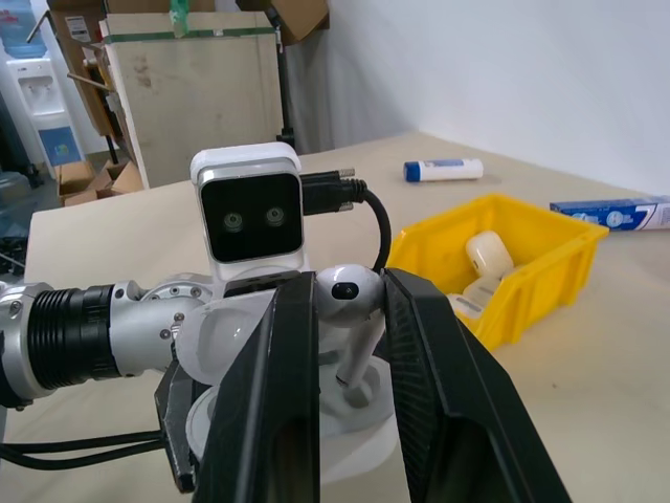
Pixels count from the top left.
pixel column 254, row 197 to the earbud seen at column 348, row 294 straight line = 8 cm.
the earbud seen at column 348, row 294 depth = 10 cm.
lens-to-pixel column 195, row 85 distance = 95 cm.
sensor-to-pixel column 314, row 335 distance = 7 cm.
